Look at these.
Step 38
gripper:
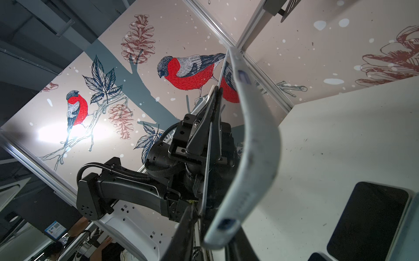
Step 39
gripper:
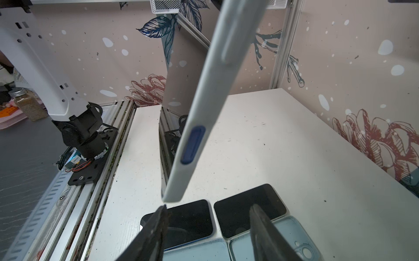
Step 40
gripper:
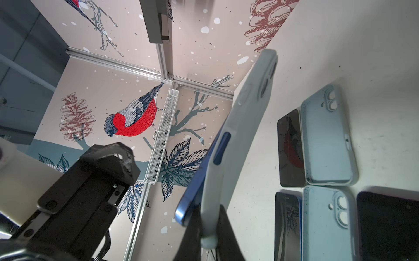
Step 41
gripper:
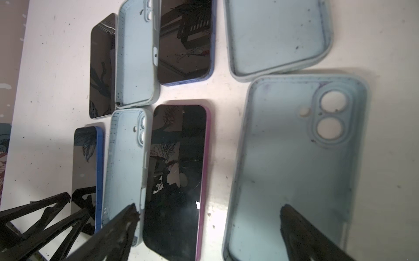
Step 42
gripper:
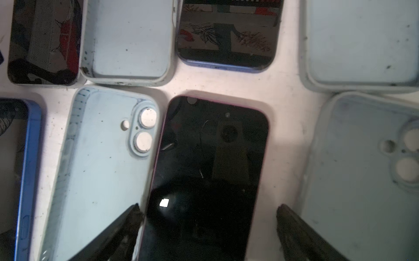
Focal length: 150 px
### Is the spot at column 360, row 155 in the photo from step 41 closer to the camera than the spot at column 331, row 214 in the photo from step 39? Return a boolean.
True

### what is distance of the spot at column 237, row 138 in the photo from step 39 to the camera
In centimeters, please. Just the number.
49.0

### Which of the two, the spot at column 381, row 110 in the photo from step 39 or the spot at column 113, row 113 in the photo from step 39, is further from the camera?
spot at column 113, row 113 in the photo from step 39

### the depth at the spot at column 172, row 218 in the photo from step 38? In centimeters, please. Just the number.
29.2

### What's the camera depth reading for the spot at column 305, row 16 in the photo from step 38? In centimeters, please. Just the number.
46.8

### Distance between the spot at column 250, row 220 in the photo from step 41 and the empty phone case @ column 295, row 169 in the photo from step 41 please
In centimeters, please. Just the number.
5.3

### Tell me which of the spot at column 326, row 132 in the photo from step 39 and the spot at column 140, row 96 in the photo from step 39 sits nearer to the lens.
spot at column 326, row 132 in the photo from step 39

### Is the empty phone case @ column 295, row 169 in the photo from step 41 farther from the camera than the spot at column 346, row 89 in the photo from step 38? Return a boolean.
False

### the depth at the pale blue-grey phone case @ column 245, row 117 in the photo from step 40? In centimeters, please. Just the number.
10.4

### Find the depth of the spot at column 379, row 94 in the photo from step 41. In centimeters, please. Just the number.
9.3

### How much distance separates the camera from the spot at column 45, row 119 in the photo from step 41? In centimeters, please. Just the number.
33.2

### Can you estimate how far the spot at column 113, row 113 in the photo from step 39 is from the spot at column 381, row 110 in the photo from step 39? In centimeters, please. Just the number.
89.7

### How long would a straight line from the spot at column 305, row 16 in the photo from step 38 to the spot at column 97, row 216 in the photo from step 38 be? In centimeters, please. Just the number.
78.1

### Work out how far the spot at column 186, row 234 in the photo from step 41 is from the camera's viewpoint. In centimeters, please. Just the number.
13.7

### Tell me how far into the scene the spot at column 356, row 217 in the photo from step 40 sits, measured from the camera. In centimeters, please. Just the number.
17.6

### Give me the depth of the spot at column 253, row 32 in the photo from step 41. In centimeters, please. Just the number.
13.4

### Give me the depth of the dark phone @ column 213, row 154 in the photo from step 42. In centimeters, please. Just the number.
10.0

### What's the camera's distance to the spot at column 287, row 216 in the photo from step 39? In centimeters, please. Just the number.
30.7

